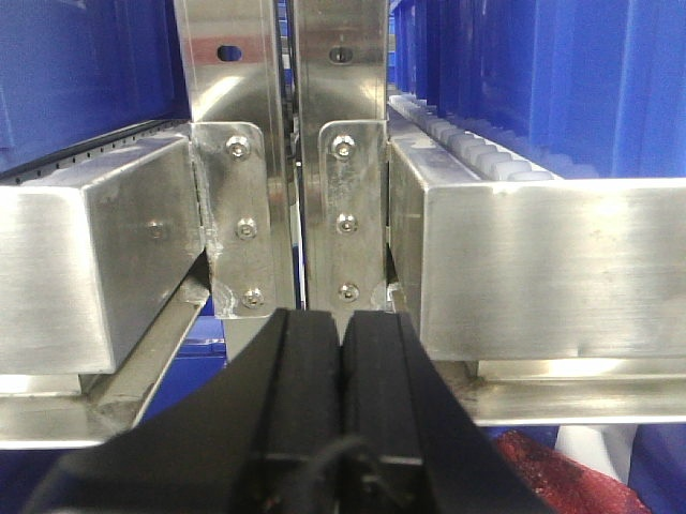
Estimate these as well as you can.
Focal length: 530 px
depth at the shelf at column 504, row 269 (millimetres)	188
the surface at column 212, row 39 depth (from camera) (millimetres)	267
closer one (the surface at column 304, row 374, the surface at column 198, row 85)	surface at column 304, row 374
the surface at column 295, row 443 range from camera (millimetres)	70
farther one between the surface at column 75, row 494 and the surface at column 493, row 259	surface at column 493, row 259
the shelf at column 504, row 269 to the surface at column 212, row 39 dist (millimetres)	182
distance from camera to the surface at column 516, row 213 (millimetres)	182
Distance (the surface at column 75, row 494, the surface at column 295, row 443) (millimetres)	27
